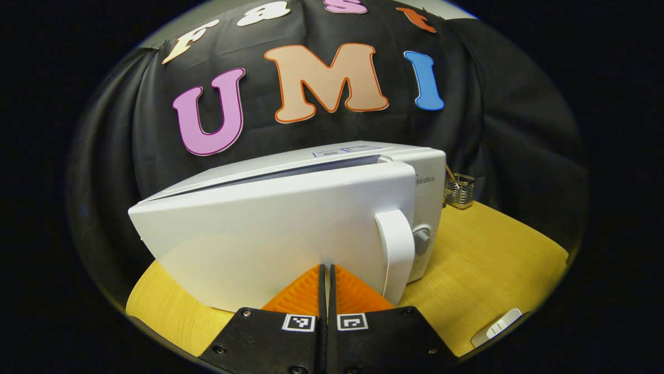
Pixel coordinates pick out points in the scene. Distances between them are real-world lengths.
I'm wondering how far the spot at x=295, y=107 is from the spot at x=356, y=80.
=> A straight line from the spot at x=356, y=80 to the spot at x=295, y=107 would be 20.8 cm long.
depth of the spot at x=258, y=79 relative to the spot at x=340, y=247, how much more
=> The depth of the spot at x=258, y=79 exceeds that of the spot at x=340, y=247 by 25.4 cm.
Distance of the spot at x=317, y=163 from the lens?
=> In camera coordinates, the spot at x=317, y=163 has a depth of 16.1 cm.
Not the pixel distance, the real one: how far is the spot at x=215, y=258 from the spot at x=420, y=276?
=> The distance of the spot at x=215, y=258 from the spot at x=420, y=276 is about 29.9 cm.
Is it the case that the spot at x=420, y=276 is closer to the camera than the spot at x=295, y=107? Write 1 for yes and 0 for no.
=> 1
